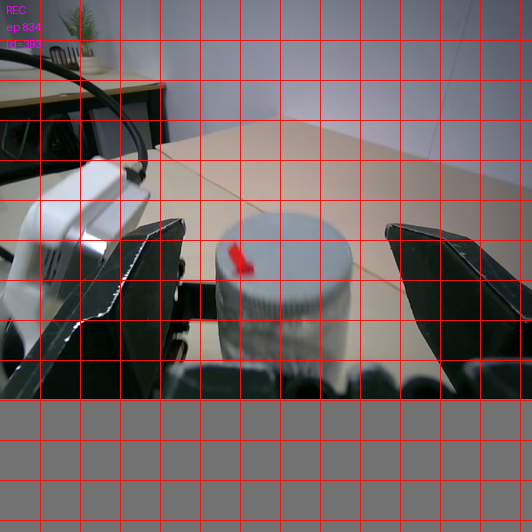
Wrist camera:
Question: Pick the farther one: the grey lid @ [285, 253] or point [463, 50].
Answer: point [463, 50]

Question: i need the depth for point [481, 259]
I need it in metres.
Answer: 0.069 m

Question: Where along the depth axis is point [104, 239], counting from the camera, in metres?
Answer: 0.116 m

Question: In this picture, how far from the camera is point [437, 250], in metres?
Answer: 0.077 m

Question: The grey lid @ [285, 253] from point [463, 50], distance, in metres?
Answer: 0.654 m

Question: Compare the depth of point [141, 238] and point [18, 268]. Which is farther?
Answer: point [18, 268]

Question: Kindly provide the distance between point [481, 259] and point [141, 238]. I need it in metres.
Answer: 0.075 m

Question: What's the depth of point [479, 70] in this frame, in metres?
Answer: 0.576 m

